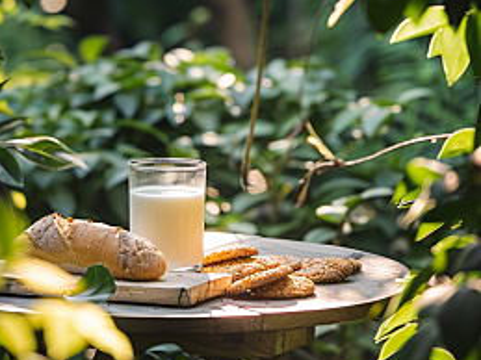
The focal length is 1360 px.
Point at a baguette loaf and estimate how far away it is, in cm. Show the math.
Position in the image: (95, 247)
Edge pixels: (25, 232), (164, 264)
Apparent size = √((164 - 25)² + (264 - 232)²) = 143 px
Real size ≈ 15.0 cm
Distance from the camera = focal length × real size / apparent size = 1360 × 15.0 / 143 = 142.7 cm
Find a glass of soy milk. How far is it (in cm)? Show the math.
Position in the image: (169, 206)
Edge pixels: (156, 158), (184, 266)
Apparent size = √((184 - 156)² + (266 - 158)²) = 112 px
Real size ≈ 12.2 cm
Distance from the camera = focal length × real size / apparent size = 1360 × 12.2 / 112 = 148.1 cm
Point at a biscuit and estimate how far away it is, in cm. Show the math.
Position in the image: (238, 266)
Edge pixels: (203, 270), (279, 262)
Apparent size = √((279 - 203)² + (270 - 262)²) = 76 px
Real size ≈ 8.2 cm
Distance from the camera = focal length × real size / apparent size = 1360 × 8.2 / 76 = 146.7 cm
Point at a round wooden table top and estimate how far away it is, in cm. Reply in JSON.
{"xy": [262, 310], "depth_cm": 132.8}
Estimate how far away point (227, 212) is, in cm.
224.3
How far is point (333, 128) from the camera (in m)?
2.213
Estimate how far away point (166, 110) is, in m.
2.243
